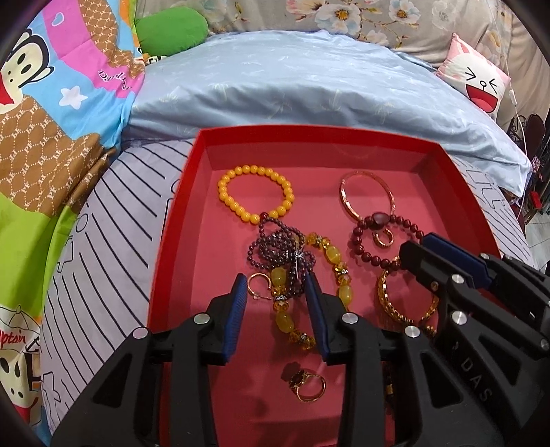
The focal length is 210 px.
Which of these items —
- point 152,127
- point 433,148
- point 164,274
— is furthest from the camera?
point 152,127

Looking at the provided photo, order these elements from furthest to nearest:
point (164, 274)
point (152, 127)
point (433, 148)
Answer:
point (152, 127), point (433, 148), point (164, 274)

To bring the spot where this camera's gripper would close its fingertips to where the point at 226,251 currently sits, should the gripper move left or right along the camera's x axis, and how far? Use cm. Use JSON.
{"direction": "left", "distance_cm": 3.7}

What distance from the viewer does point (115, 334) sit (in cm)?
11.3

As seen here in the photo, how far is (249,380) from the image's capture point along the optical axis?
0.341 ft

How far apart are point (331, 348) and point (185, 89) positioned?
37.1 centimetres

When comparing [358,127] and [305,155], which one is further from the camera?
[358,127]

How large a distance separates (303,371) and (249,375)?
34 mm

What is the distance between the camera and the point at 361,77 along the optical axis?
1.067ft

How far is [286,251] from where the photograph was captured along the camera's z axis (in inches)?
5.86

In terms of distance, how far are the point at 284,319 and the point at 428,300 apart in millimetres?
116

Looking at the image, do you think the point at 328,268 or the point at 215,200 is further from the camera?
the point at 215,200

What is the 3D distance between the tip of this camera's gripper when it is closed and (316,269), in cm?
3.4

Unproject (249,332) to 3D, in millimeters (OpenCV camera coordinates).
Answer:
(-16, 70, 122)

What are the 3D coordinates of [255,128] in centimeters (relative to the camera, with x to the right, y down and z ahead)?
(-1.7, -8.1, 16.7)

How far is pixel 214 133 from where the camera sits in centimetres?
16.9

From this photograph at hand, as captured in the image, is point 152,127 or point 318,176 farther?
point 152,127

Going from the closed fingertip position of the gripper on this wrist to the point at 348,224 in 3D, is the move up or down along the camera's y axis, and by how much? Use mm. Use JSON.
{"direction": "up", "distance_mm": 34}

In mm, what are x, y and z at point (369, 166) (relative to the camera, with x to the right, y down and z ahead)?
(97, -59, 198)

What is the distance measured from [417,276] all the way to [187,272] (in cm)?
14.3

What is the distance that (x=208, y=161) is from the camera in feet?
0.62

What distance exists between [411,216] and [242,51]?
0.60m

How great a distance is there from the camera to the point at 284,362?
11.1 centimetres

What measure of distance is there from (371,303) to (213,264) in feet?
0.39

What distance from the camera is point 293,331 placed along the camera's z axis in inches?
4.79

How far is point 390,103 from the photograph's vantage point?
271 mm

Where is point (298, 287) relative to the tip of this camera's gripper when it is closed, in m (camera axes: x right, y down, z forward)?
(0.016, 0.008, 0.005)
